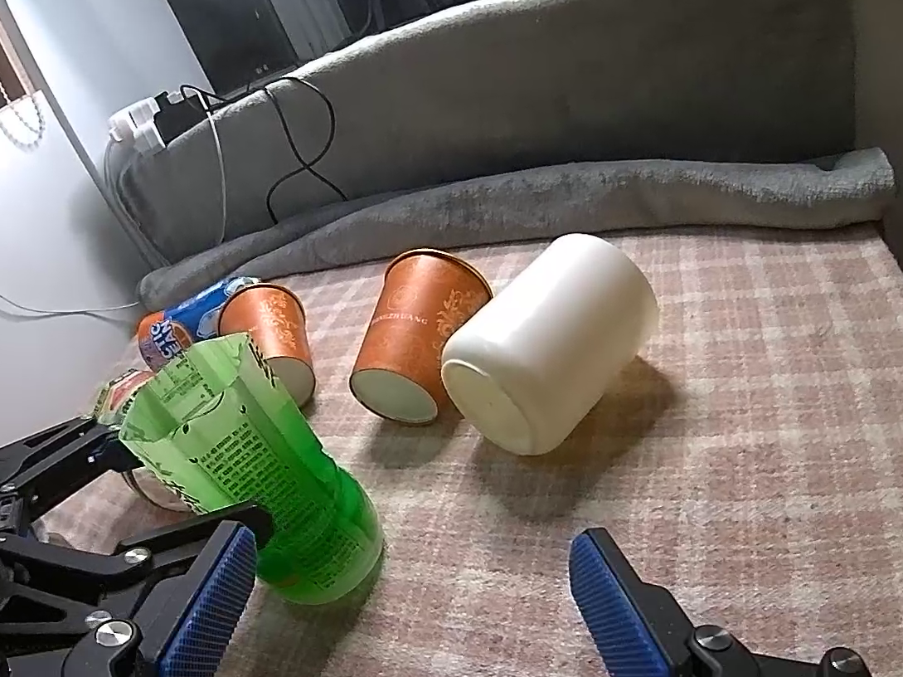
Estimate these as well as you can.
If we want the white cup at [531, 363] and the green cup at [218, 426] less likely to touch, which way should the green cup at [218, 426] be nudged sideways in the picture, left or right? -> left
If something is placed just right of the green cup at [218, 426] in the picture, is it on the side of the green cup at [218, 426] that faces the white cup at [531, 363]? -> yes
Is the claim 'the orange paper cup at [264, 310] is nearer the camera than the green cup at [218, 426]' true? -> no
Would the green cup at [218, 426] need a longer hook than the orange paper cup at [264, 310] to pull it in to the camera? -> no
